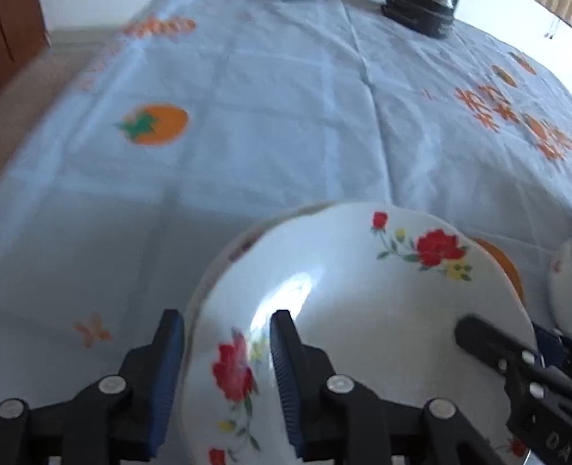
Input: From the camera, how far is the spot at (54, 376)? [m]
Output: 0.136 m
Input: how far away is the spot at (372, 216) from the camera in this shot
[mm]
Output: 158 mm
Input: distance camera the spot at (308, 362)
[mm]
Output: 91 mm
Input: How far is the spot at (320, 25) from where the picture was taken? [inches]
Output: 15.9 in
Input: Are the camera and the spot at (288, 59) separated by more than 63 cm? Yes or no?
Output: No
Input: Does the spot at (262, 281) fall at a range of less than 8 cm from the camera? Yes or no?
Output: No
